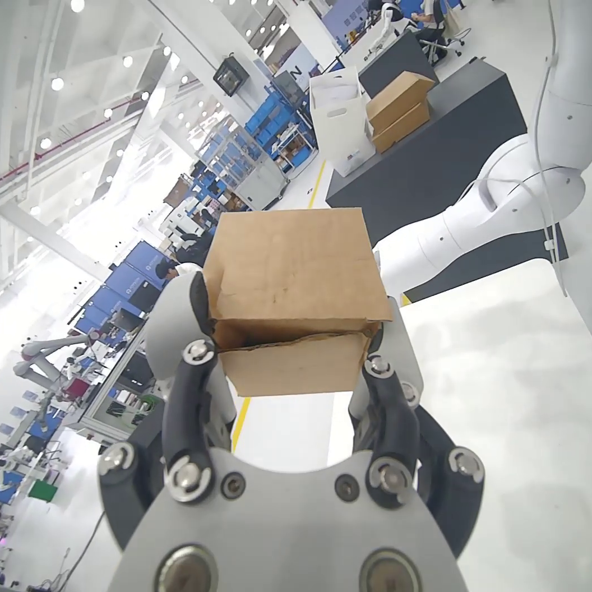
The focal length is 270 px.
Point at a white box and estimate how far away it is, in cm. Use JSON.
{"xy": [342, 128], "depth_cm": 106.7}
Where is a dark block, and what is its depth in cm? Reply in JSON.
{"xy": [402, 185], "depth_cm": 109.3}
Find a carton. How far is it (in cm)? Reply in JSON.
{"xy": [407, 89], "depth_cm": 92.2}
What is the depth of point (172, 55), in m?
6.025
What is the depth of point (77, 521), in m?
3.287
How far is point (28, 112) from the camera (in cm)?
484.6
